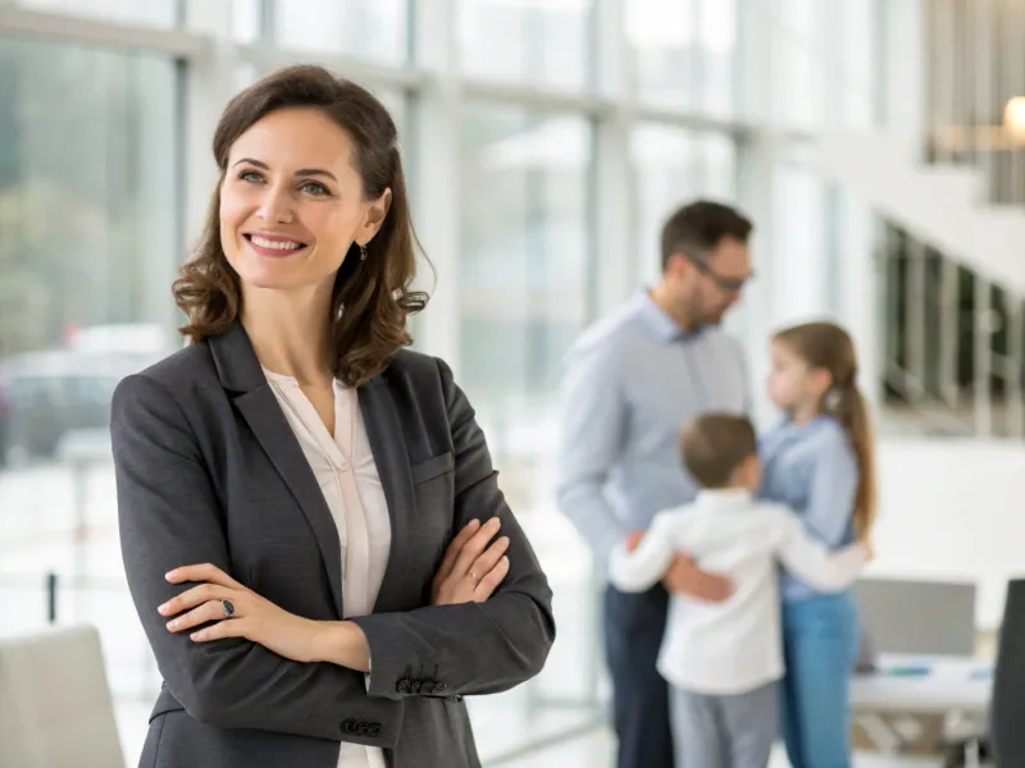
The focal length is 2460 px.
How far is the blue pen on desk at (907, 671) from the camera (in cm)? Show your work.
Edge pixels: (885, 670), (930, 670)
Real span ≈ 12.8 cm
Apparent span = 930 - 885 = 45 px
Depth = focal length · real span / apparent span = 2460 · 12.8 / 45 = 699.7 cm
